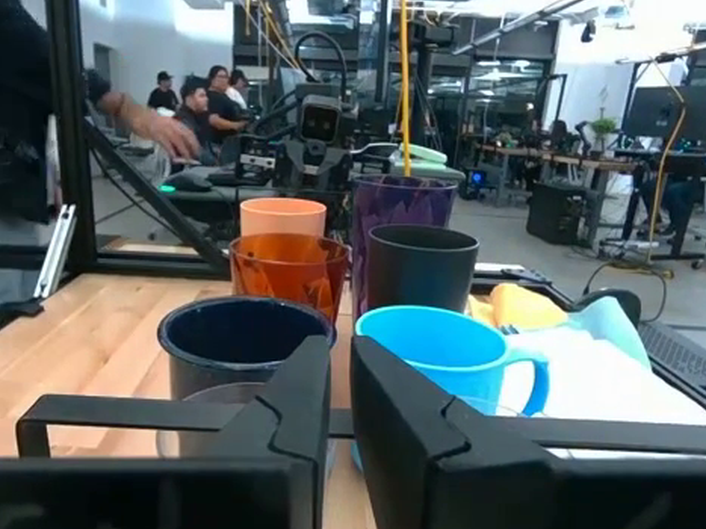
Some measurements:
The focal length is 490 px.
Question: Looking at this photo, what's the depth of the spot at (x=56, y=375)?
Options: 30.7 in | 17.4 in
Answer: 17.4 in

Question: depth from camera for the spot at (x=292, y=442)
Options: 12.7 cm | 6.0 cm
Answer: 6.0 cm

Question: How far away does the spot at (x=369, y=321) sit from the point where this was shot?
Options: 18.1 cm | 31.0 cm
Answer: 31.0 cm

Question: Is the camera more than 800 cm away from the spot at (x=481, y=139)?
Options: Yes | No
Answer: No

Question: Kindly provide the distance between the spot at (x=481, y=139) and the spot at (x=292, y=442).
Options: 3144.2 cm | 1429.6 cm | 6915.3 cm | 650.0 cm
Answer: 650.0 cm

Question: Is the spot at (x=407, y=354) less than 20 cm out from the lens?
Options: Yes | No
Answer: No

